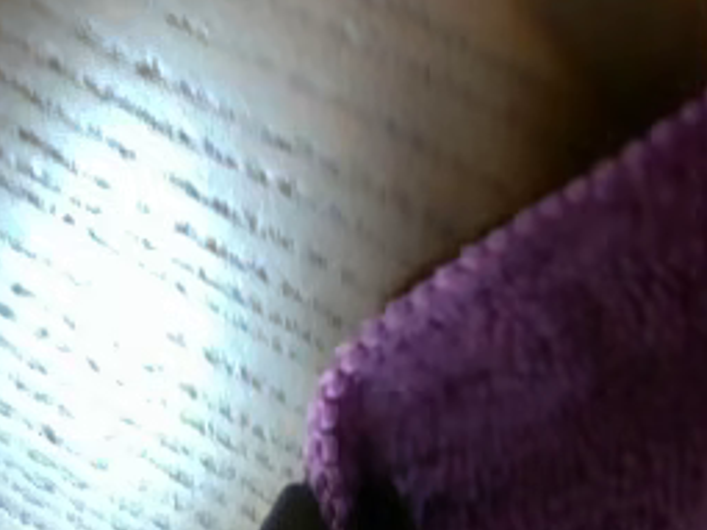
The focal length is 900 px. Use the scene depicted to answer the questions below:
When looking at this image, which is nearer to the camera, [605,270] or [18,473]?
[605,270]

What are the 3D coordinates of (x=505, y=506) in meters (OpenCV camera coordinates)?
(0.016, 0.025, 0.096)

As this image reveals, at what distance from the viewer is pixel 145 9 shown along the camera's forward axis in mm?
84

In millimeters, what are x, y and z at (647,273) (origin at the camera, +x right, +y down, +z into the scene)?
(27, 1, 85)

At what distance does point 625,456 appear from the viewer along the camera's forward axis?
93mm

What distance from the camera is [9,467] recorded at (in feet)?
0.35

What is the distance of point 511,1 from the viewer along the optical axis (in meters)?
0.08

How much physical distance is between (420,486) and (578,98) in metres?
0.04

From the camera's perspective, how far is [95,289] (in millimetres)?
96

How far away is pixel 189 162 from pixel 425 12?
2.7cm

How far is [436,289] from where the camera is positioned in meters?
0.09

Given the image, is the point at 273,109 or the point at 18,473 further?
the point at 18,473

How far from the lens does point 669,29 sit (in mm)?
78

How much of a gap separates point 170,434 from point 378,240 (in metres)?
0.03

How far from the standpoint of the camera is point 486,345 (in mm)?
89

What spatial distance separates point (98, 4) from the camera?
0.276 feet

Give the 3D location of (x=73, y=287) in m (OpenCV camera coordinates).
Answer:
(-0.030, 0.002, 0.096)

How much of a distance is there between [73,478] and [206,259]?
3.4 centimetres
